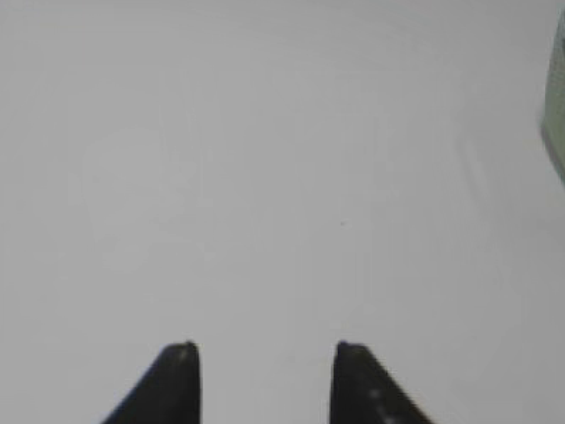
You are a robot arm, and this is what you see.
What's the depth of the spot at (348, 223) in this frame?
about 0.434 m
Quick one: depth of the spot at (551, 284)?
about 0.406 m
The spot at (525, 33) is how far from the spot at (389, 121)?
about 0.164 m
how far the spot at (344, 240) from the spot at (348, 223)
about 0.014 m
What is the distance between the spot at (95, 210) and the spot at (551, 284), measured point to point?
about 0.276 m
